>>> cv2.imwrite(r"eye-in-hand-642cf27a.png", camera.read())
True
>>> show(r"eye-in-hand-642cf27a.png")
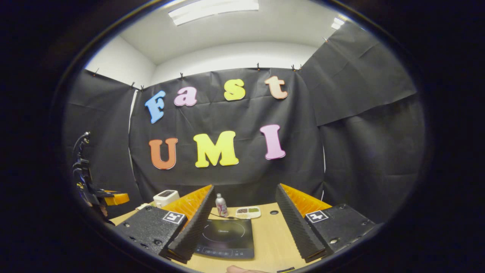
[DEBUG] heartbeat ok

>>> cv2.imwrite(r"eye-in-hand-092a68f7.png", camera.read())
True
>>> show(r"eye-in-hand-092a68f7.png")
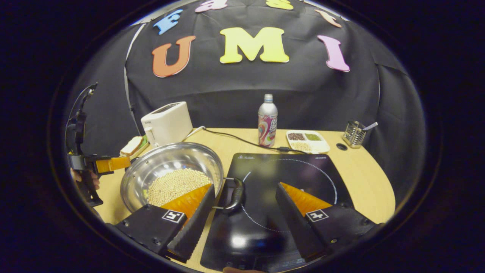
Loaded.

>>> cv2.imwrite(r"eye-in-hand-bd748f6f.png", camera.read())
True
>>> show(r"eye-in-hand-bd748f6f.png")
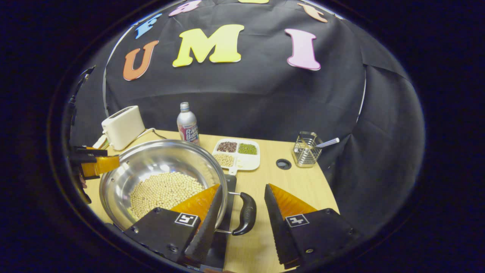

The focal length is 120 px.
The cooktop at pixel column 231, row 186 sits 25.8 centimetres from the camera.
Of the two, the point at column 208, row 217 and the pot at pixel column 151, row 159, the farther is the pot at pixel column 151, row 159.
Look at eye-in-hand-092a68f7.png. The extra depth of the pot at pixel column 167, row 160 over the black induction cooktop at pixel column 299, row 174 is 6.3 centimetres.
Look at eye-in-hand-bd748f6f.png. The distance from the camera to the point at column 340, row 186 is 58.1 centimetres.
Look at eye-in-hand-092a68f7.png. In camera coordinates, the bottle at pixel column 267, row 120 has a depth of 38.9 centimetres.
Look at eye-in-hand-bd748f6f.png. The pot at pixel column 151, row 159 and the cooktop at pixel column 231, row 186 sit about 21.9 centimetres from each other.
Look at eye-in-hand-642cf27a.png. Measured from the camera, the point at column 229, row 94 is 110.2 centimetres away.
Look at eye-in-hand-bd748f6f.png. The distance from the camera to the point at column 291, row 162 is 39.6 centimetres.
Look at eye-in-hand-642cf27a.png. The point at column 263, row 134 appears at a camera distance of 100.3 centimetres.
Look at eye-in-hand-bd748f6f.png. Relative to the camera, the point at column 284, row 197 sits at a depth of 10.7 centimetres.
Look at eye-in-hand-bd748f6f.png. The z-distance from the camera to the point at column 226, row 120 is 62.5 centimetres.
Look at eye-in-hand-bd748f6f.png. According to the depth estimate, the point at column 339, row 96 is 45.8 centimetres from the camera.
